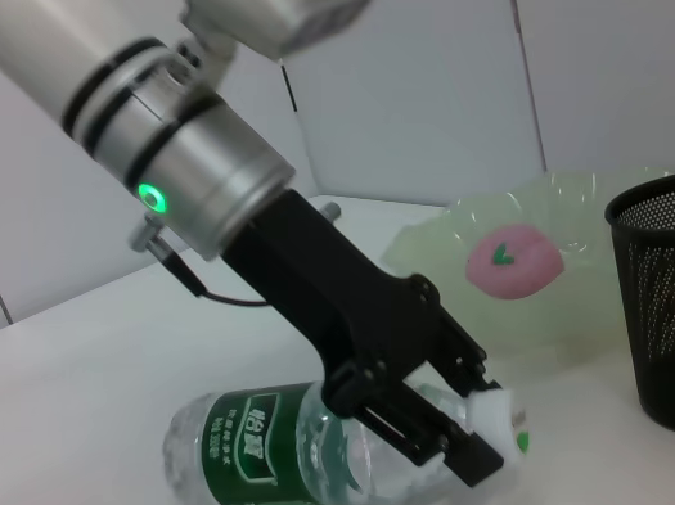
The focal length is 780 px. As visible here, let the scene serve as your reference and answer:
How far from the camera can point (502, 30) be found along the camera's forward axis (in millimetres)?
658

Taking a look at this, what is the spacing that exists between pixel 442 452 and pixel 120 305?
53.8cm

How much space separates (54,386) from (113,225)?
0.293 m

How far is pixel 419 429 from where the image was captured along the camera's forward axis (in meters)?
0.308

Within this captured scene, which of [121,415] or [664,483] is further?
[121,415]

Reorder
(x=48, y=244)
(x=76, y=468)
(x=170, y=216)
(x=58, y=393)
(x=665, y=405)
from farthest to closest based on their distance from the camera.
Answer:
(x=48, y=244) → (x=58, y=393) → (x=76, y=468) → (x=665, y=405) → (x=170, y=216)

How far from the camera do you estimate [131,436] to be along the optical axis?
0.522m

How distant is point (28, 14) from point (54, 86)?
2.7 cm

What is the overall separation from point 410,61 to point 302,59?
0.661 feet

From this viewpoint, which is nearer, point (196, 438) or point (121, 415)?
point (196, 438)

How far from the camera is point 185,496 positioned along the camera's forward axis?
380 mm

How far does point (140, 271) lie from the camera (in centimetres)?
91.3

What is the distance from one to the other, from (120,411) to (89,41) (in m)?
0.336

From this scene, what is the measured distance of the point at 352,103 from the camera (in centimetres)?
88.3

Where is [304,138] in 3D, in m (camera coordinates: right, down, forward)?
(-0.043, -0.148, 1.006)

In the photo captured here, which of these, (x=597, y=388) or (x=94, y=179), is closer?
(x=597, y=388)

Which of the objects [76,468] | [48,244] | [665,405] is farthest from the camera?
[48,244]

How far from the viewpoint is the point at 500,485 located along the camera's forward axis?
1.197 feet

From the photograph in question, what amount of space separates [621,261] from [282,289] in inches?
6.32

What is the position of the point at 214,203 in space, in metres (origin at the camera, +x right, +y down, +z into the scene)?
(-0.047, -0.019, 0.301)

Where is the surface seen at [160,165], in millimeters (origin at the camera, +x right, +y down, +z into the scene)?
(-68, -34, 302)

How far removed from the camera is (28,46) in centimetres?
29.8

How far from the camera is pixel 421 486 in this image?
1.245 feet
